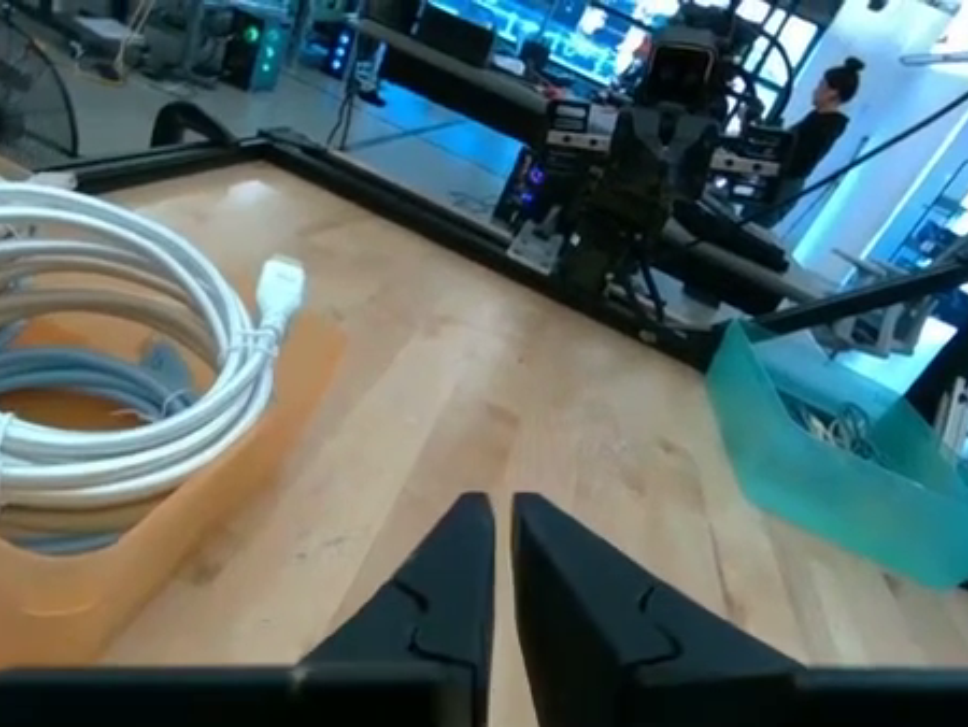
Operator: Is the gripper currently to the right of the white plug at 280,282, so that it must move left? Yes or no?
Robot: yes
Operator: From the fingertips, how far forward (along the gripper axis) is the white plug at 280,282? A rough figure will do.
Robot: approximately 8 in
